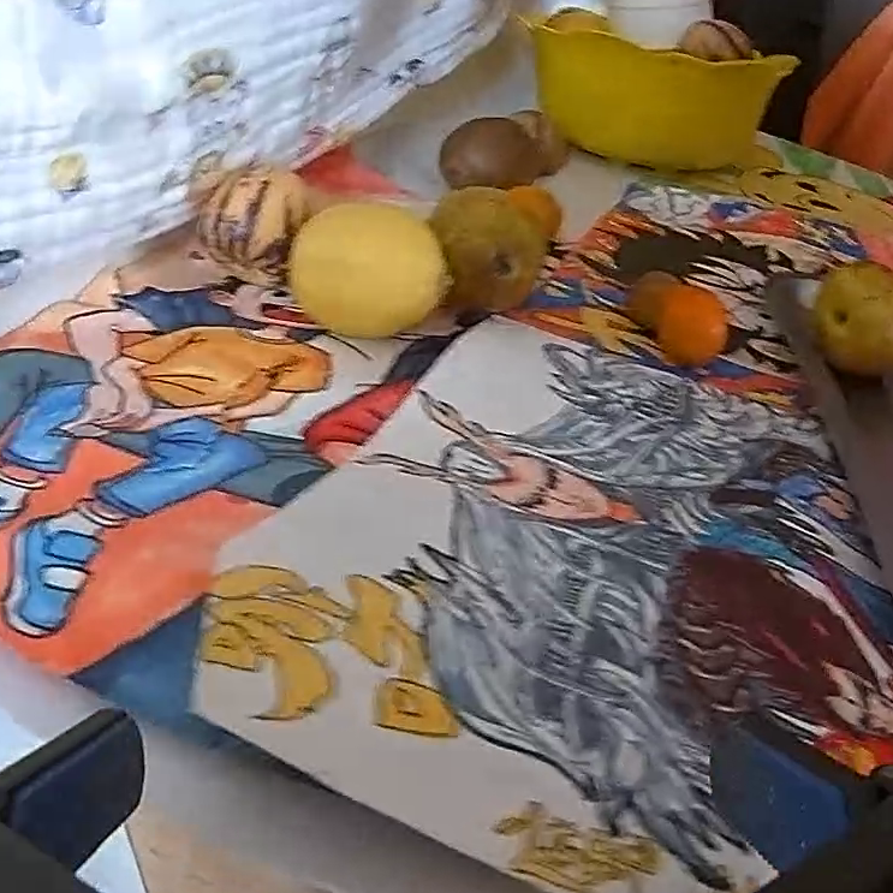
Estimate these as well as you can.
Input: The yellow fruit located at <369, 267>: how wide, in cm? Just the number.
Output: 5.9
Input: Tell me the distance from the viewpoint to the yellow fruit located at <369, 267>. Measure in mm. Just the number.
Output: 321
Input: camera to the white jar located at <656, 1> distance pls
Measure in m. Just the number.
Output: 0.532
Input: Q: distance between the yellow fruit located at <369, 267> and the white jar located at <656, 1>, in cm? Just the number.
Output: 37.9
